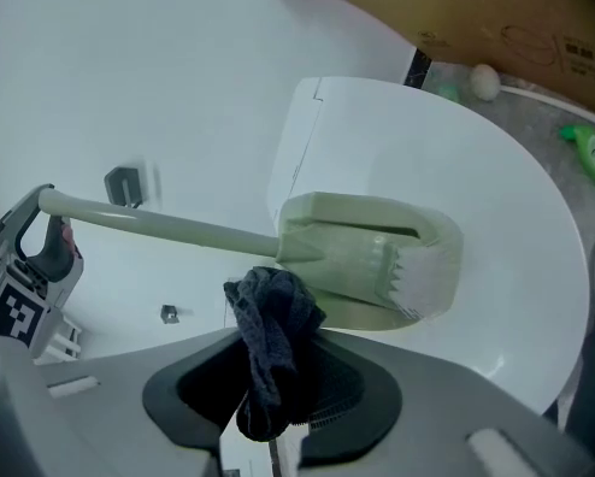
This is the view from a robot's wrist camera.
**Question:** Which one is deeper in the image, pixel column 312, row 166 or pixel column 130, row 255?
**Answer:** In terms of distance to the camera, between pixel column 130, row 255 and pixel column 312, row 166 the larger belongs to pixel column 130, row 255.

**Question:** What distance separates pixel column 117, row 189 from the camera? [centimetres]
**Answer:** Looking through the camera, pixel column 117, row 189 is about 49.2 centimetres away.

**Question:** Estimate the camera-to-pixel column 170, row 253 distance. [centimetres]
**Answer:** In camera coordinates, pixel column 170, row 253 has a depth of 85.6 centimetres.

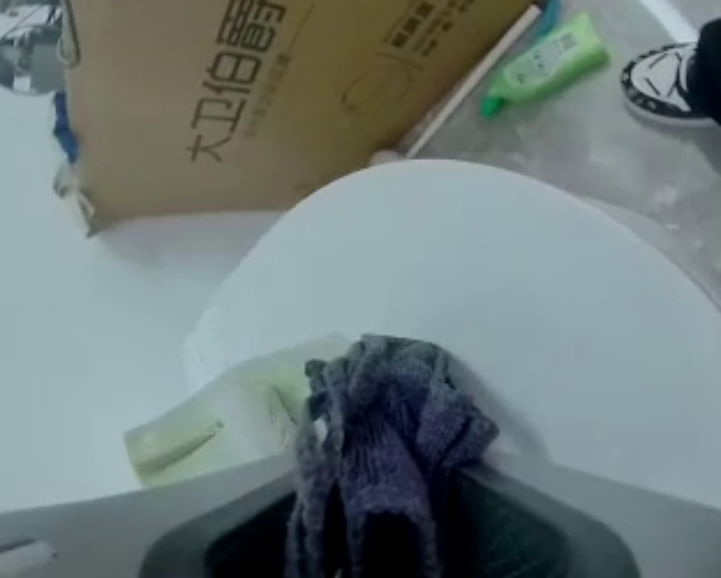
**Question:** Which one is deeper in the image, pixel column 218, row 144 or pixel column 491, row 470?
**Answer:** In terms of distance to the camera, between pixel column 491, row 470 and pixel column 218, row 144 the larger belongs to pixel column 218, row 144.

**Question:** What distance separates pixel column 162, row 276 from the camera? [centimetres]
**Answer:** Looking through the camera, pixel column 162, row 276 is about 71.7 centimetres away.

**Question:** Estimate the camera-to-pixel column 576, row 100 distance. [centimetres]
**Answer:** In camera coordinates, pixel column 576, row 100 has a depth of 42.2 centimetres.

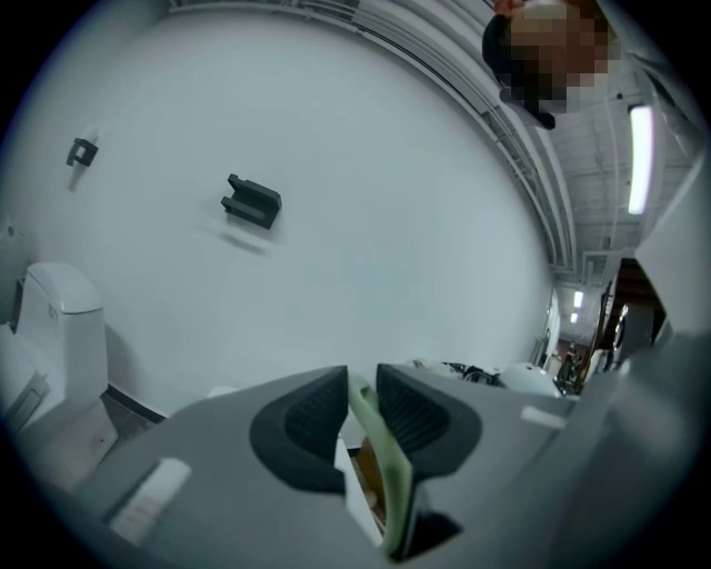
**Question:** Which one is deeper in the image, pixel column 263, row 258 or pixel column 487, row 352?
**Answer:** In terms of distance to the camera, between pixel column 487, row 352 and pixel column 263, row 258 the larger belongs to pixel column 487, row 352.

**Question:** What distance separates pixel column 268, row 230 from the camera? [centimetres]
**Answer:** Looking through the camera, pixel column 268, row 230 is about 52.3 centimetres away.

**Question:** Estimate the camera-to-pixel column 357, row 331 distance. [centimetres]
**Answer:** In camera coordinates, pixel column 357, row 331 has a depth of 67.6 centimetres.

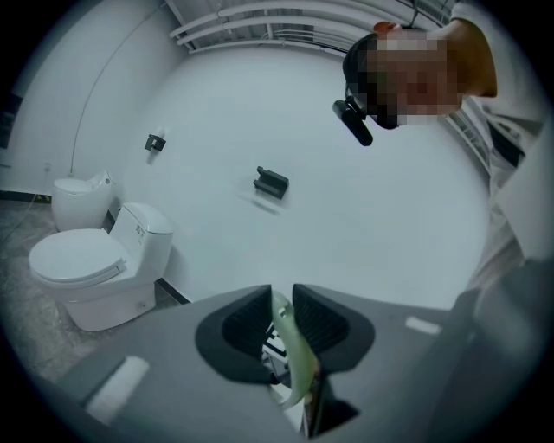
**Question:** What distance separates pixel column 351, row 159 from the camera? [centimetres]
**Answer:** Looking through the camera, pixel column 351, row 159 is about 68.0 centimetres away.

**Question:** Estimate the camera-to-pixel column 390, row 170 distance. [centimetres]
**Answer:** In camera coordinates, pixel column 390, row 170 has a depth of 65.2 centimetres.

